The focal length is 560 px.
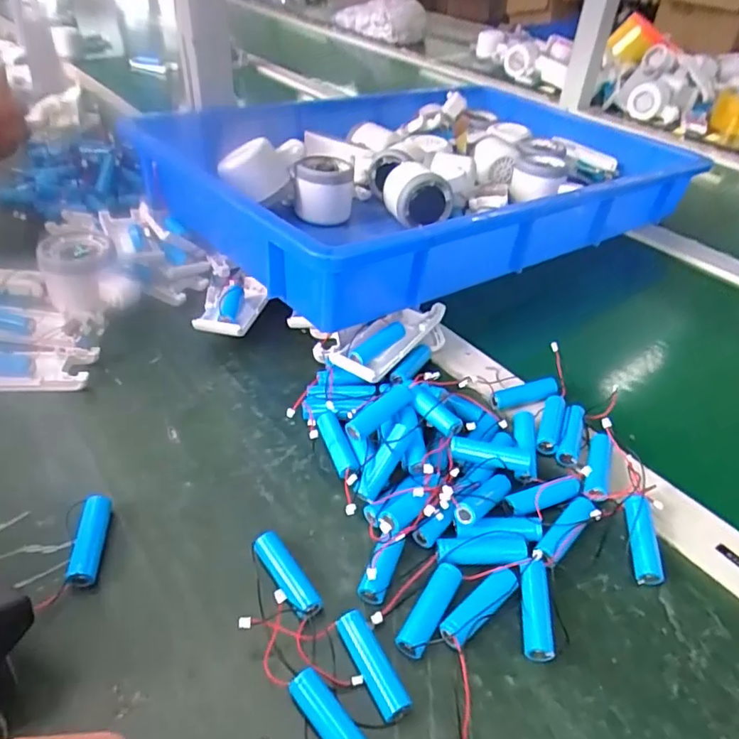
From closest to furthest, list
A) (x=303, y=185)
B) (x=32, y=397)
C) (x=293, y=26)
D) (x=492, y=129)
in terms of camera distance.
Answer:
(x=32, y=397), (x=303, y=185), (x=492, y=129), (x=293, y=26)

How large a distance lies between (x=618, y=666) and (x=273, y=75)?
1130 mm

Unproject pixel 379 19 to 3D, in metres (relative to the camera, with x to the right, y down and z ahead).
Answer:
(0.023, -0.796, 1.278)

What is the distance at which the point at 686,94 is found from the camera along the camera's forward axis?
0.995m

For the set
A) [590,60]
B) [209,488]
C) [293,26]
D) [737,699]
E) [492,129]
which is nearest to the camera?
[737,699]

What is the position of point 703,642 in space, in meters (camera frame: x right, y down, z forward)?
(0.174, 0.142, 0.293)

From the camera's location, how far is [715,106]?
0.974m

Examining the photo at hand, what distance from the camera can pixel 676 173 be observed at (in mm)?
578

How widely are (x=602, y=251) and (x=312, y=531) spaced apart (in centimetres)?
45.0

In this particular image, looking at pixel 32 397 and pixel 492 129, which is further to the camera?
pixel 492 129

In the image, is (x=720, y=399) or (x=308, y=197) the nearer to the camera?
(x=308, y=197)

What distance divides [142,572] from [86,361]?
0.187 metres

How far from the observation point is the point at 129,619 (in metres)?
0.287

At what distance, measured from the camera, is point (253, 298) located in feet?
1.572

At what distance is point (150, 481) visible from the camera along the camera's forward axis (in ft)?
1.154

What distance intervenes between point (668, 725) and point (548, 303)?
0.419 m

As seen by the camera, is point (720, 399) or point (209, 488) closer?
point (209, 488)

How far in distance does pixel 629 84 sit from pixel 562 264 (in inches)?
25.71

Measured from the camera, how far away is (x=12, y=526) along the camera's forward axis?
323mm

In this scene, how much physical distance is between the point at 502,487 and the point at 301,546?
127 millimetres

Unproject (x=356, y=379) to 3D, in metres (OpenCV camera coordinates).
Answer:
(-0.010, 0.007, 0.407)

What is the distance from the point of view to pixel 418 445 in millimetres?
350

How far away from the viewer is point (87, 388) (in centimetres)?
40.9
